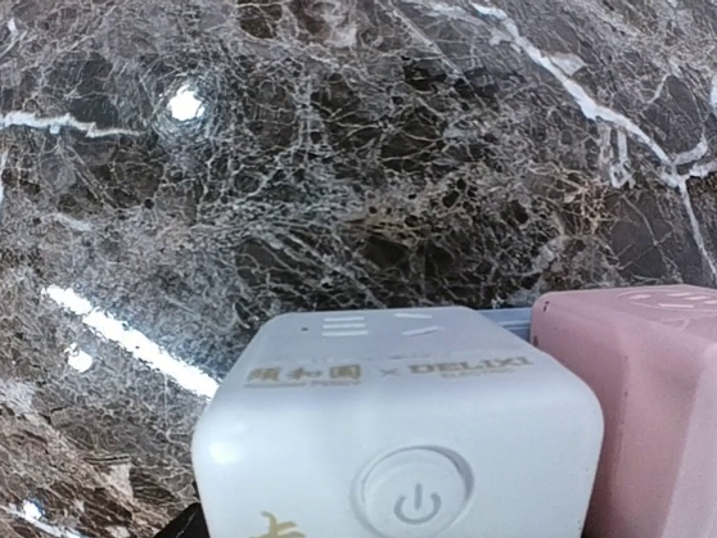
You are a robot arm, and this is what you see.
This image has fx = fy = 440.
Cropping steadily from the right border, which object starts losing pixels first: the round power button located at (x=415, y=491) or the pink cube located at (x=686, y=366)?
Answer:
the pink cube
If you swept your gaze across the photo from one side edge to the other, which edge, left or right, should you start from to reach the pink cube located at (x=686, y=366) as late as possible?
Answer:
left
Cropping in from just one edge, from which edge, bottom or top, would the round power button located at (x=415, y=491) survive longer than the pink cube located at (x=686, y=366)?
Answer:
top
